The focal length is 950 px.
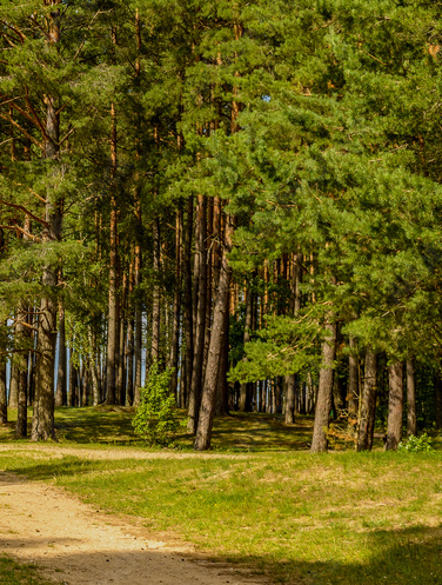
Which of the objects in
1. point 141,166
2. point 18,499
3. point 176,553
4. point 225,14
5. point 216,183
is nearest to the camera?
point 176,553

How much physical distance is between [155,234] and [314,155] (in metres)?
22.7

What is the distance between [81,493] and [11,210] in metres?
11.1

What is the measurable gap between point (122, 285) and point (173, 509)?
883 inches

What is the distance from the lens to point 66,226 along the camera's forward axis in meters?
32.7

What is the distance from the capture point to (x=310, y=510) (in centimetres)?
1620

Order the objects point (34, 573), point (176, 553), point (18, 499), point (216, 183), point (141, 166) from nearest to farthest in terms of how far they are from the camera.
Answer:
point (34, 573), point (176, 553), point (18, 499), point (216, 183), point (141, 166)

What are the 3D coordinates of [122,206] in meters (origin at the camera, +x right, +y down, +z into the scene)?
(-3.40, -2.98, 32.83)

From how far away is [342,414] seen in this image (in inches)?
1062

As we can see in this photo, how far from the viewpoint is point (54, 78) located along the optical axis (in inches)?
977

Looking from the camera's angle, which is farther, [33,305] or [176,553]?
[33,305]

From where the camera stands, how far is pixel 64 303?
2515 centimetres

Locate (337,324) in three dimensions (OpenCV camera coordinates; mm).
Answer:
(2858, 763, 23397)

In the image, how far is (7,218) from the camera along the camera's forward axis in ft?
89.6

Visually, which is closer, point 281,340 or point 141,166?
point 281,340

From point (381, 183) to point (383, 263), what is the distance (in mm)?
1338

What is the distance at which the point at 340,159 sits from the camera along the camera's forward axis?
16.5 meters

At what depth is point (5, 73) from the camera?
2765 cm

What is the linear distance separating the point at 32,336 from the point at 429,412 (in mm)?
23833

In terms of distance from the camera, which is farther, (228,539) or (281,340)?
(281,340)

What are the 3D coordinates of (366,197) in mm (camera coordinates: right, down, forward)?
(2388, -1570, 15605)

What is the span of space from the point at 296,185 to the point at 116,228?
651 inches

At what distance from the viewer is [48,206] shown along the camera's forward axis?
2525 centimetres
